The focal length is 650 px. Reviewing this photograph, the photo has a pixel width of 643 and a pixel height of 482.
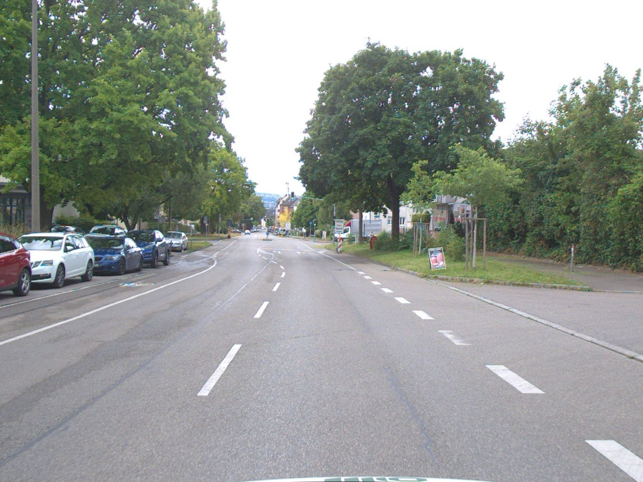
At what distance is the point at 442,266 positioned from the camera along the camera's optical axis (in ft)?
82.9

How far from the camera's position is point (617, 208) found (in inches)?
893

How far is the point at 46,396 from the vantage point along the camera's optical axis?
636 centimetres

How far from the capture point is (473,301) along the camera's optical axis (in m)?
15.8

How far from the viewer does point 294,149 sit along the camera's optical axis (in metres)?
45.3

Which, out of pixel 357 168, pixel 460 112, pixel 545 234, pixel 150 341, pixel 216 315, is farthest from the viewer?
pixel 357 168

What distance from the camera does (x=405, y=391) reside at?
661cm

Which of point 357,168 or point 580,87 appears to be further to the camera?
point 357,168

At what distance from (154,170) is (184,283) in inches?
859

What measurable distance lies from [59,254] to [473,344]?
1299cm

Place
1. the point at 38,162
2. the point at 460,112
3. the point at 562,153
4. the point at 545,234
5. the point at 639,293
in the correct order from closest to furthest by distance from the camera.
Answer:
the point at 639,293 < the point at 38,162 < the point at 562,153 < the point at 545,234 < the point at 460,112

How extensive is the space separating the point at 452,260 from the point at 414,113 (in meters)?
16.3

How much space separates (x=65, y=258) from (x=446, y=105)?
2977 cm

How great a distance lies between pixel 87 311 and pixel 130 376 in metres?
6.21

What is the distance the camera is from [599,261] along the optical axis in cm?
2510

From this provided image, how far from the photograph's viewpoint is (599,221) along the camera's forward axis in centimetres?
2491

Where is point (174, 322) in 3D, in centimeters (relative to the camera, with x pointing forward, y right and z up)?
(1181, -266, -140)

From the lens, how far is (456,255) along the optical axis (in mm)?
29376

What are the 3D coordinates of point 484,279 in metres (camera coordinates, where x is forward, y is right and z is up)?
(21.35, 5.41, -1.23)

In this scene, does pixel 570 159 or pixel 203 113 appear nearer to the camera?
pixel 570 159

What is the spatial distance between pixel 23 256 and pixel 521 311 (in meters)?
11.4

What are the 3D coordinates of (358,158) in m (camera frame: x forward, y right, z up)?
(42.80, 2.46, 5.19)

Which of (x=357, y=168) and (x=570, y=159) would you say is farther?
(x=357, y=168)
